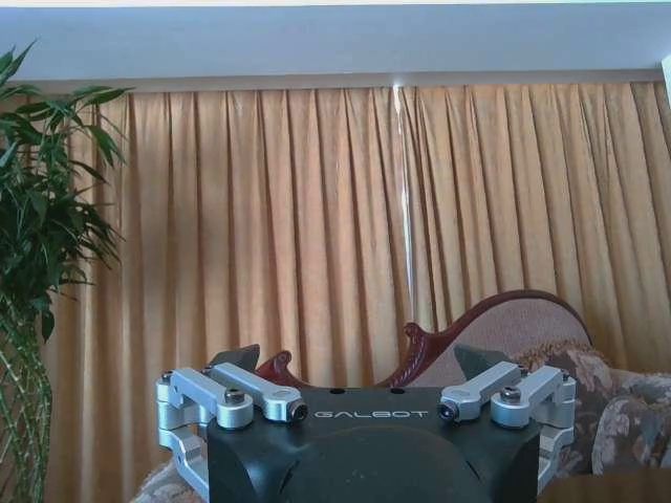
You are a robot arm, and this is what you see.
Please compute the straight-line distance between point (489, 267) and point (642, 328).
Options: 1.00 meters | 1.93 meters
1.00 meters
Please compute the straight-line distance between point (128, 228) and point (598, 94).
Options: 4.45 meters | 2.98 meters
2.98 meters
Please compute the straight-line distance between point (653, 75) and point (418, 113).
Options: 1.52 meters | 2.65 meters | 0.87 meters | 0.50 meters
1.52 meters
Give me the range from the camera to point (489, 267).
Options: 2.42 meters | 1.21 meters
2.42 meters
